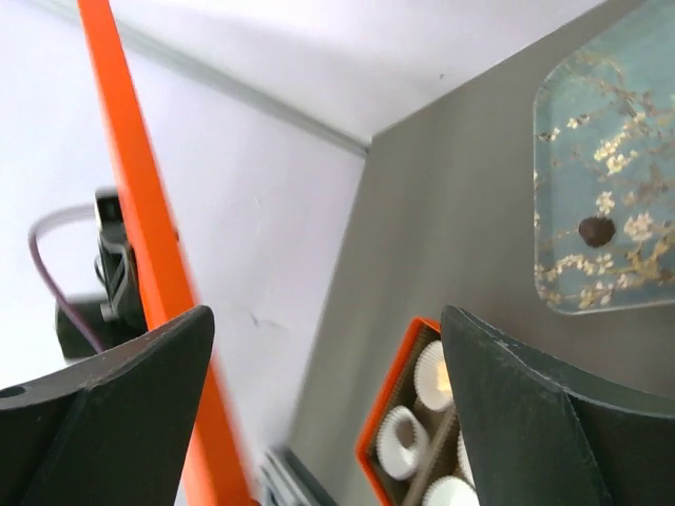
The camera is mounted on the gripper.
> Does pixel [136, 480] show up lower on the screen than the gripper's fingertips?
yes
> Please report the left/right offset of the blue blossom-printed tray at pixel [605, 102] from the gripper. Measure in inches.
11.2 inches right
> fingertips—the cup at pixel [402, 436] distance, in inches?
16.5 inches
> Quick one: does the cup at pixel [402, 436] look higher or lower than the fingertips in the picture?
lower
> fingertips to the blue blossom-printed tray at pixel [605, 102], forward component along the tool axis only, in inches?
12.4 inches
